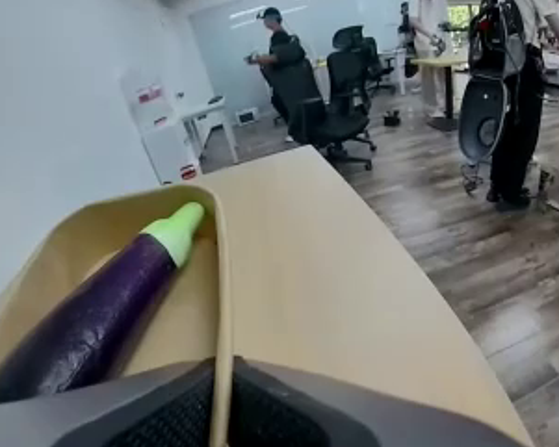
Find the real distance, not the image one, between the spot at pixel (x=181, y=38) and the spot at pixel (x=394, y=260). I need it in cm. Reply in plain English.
About 508 centimetres.
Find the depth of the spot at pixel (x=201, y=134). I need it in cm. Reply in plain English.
407 centimetres.
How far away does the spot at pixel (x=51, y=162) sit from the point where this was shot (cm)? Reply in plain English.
88 centimetres, roughly.
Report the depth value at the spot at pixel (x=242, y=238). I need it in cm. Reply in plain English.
56 centimetres or so.
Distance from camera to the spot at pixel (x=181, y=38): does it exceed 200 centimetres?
Yes.
